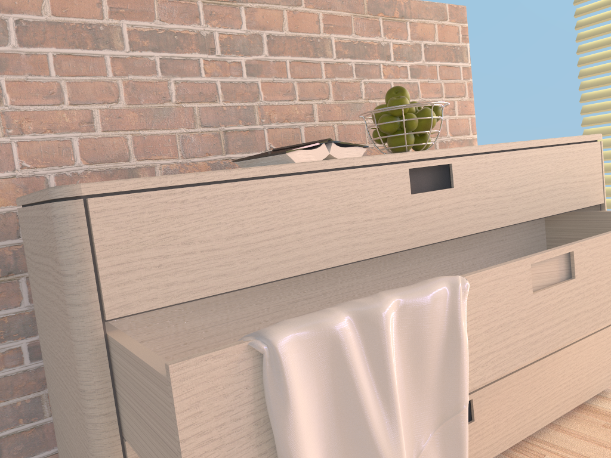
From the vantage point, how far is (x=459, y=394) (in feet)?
2.02

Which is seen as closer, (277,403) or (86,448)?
(277,403)

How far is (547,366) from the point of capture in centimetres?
111

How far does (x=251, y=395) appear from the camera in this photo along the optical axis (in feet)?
1.58

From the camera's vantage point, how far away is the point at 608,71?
8.96ft

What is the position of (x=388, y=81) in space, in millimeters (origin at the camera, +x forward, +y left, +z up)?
(1455, -227, 404)

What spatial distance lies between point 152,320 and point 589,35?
288 cm

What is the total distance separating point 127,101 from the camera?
1068 millimetres

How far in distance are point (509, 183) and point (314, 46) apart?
0.60 meters

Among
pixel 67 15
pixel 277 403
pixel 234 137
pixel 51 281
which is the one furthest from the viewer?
pixel 234 137

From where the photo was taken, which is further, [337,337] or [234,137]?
[234,137]

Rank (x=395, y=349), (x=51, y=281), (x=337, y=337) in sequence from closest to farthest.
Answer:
(x=337, y=337) < (x=395, y=349) < (x=51, y=281)

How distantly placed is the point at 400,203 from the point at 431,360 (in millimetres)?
329

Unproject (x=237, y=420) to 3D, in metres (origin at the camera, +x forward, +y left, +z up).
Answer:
(0.47, 0.06, -0.17)

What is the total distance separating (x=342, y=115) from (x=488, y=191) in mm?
504

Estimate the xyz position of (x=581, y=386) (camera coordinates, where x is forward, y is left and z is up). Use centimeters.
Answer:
(118, -62, -35)

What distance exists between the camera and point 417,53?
4.97 ft

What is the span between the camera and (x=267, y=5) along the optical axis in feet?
4.08

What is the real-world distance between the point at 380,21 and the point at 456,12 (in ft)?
1.04

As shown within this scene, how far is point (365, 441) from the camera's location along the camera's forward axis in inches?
20.8

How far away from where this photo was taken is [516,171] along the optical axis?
1.04 meters

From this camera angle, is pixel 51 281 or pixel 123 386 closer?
pixel 123 386

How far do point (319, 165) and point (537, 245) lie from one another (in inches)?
31.0
